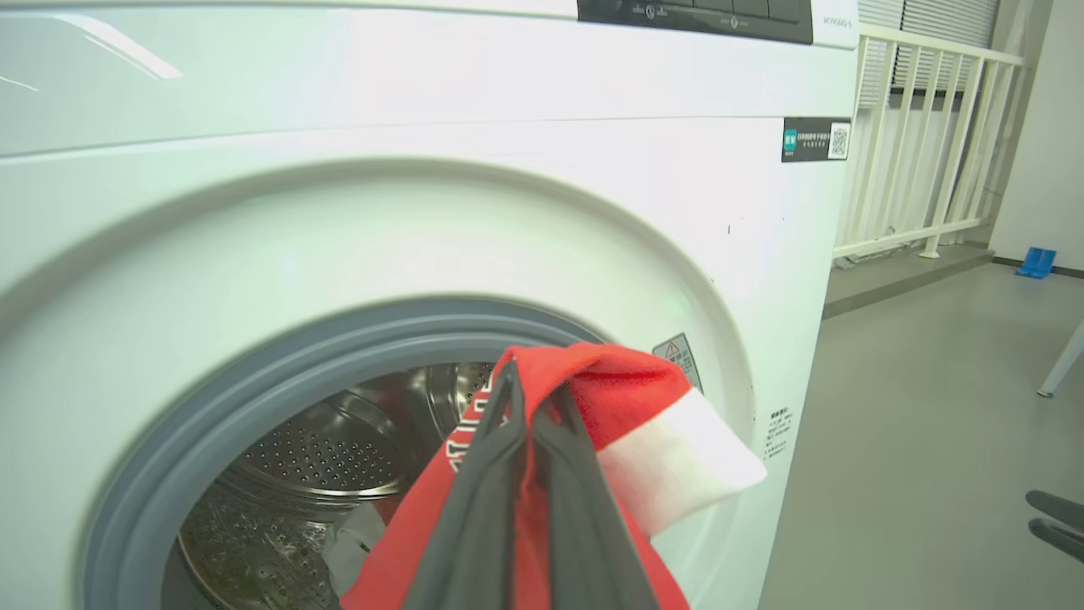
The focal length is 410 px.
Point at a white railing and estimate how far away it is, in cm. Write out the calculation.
Position in the image: (923, 144)
Opposite edges: (916, 240), (942, 41)
Apparent span = sqrt((942 - 916)**2 + (240 - 41)**2) = 201 px
Physical span ~ 66.2 cm
Distance from the camera = focal length * physical span / apparent span = 410 * 66.2 / 201 = 135.0 cm
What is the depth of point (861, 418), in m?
0.988
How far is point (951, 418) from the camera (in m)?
0.952
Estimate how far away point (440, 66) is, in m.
0.146
